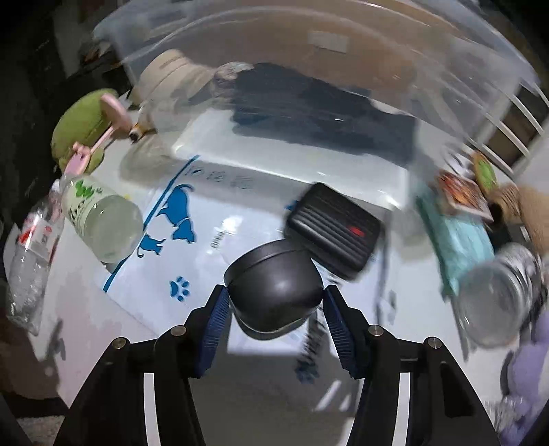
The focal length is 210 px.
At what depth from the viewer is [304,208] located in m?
0.170

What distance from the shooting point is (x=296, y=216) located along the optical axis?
0.167 meters

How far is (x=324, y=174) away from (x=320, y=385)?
0.204m

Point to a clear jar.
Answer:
(498,292)

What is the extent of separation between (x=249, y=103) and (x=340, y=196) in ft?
0.675

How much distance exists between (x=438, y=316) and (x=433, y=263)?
0.058 metres

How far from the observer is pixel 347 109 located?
0.763ft

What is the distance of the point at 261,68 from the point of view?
0.800ft

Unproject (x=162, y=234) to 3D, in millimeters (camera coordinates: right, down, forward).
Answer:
(-112, -2, 187)

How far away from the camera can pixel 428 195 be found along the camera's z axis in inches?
7.66

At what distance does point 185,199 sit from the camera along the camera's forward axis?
0.202 m

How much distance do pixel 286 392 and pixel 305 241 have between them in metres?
0.121

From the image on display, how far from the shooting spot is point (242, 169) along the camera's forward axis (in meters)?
0.220

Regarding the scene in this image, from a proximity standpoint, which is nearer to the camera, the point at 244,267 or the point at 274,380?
the point at 244,267

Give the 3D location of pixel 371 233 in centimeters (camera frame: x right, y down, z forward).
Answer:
(7.8, -0.2, 16.3)

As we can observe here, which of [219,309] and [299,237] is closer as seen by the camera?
[219,309]

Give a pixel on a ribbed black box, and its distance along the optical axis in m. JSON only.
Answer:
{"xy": [333, 230], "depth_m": 0.162}

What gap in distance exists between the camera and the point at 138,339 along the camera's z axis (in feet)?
0.473

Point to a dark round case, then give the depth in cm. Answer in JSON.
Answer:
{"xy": [275, 292], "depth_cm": 9.5}

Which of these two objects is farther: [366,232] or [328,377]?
[366,232]
